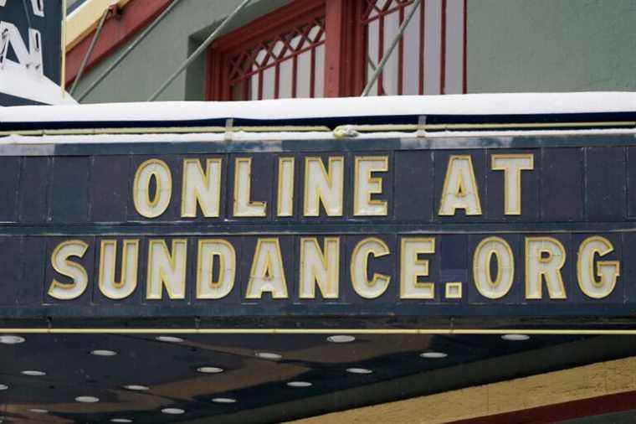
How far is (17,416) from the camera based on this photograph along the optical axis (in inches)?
682

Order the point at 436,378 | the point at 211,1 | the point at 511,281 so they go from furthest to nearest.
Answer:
1. the point at 211,1
2. the point at 436,378
3. the point at 511,281

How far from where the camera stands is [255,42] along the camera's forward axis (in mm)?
20781

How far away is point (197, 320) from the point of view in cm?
1310

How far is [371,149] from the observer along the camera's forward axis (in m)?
13.1

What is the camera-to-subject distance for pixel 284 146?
13242 mm

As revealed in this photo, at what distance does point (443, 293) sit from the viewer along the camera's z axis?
41.6 feet

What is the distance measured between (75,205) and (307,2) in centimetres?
703

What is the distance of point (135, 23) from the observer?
2216 centimetres

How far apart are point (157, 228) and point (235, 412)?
14.2ft

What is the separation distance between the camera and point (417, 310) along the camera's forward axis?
41.7ft

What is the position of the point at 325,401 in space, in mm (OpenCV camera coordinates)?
(83, 1980, 16531)

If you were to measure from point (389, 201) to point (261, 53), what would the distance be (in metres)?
8.11

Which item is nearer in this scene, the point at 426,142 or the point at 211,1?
the point at 426,142

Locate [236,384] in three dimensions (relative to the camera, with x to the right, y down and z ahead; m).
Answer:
(-0.81, 1.70, 15.62)

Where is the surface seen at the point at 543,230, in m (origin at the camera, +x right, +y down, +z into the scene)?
(1.81, 0.14, 12.67)

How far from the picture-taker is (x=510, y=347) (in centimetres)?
1434

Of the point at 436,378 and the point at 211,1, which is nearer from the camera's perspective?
the point at 436,378

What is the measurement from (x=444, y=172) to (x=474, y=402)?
3353mm

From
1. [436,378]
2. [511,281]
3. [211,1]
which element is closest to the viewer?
[511,281]

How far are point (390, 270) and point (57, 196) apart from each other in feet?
9.71

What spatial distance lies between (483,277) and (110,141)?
11.3 feet

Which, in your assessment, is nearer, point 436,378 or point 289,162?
point 289,162
